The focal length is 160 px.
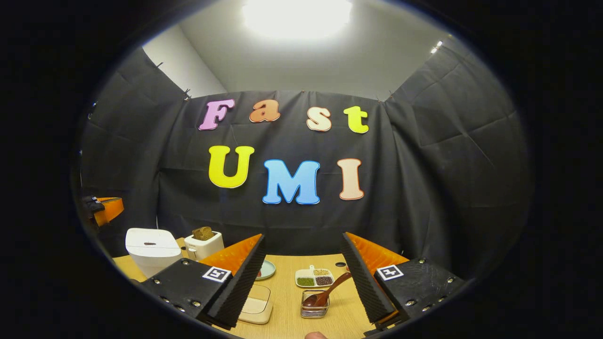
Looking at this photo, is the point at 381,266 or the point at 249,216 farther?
the point at 249,216

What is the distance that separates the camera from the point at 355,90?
82.94 inches

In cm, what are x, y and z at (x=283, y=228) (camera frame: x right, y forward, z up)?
(-11.9, 87.3, -39.6)

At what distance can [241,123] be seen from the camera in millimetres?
1000

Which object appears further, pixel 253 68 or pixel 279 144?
pixel 253 68

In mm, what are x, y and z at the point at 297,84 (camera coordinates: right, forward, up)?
(-81, 2193, 1726)

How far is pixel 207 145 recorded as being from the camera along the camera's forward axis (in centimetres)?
93.1

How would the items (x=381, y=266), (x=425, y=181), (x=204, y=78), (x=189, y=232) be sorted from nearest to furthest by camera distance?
(x=381, y=266)
(x=425, y=181)
(x=189, y=232)
(x=204, y=78)

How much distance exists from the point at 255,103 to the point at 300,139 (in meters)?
0.51

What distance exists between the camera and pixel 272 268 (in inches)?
21.98

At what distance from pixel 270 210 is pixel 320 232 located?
0.35 metres

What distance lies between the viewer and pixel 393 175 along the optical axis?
90.2 cm

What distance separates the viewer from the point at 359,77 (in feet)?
5.93

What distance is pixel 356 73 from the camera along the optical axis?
1739mm

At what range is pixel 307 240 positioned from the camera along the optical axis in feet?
2.81

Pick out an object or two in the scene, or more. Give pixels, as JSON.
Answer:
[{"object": "holder", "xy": [314, 313]}, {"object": "brown wooden spoon", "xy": [330, 291]}, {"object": "cooker", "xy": [151, 250]}]

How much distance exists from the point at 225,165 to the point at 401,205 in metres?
1.19

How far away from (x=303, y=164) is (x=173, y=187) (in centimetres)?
101.8
